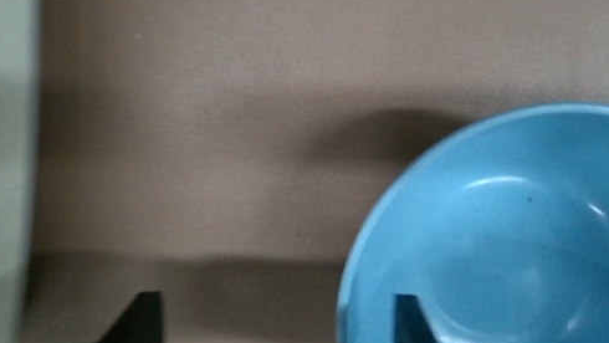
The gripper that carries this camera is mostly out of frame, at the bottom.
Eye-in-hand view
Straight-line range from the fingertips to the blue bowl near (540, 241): 4.1 in.
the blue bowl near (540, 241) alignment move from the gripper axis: Right: 3.9 in; up: 1.0 in.
